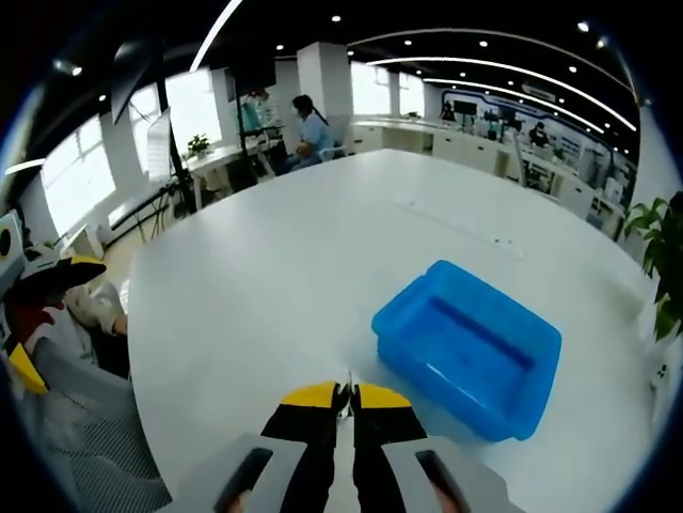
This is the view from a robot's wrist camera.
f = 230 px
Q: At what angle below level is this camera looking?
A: 37°
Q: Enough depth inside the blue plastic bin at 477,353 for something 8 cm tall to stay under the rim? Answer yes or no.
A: no
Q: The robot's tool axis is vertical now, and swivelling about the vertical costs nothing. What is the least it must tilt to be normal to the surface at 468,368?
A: 1°
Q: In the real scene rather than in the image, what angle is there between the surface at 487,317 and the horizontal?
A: 77°
